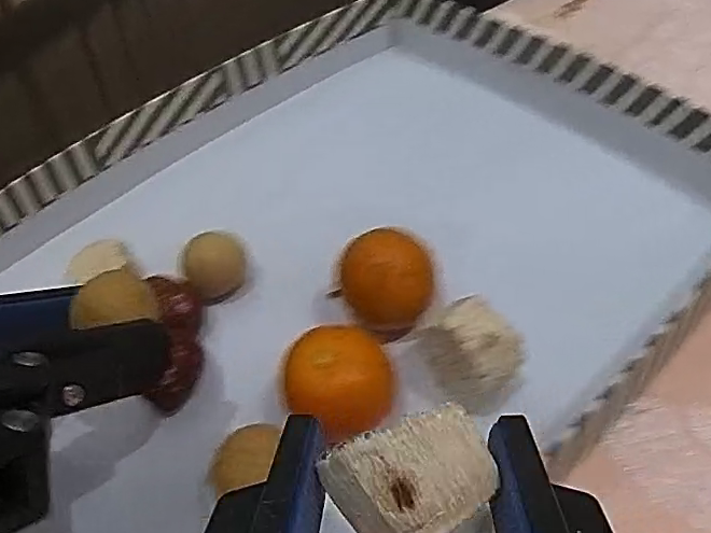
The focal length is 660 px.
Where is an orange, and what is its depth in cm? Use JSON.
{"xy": [337, 376], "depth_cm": 18.1}
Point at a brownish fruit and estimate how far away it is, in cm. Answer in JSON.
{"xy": [187, 356], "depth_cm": 20.5}
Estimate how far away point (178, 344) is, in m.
0.207
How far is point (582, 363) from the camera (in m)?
0.208
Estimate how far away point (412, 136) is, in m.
0.299
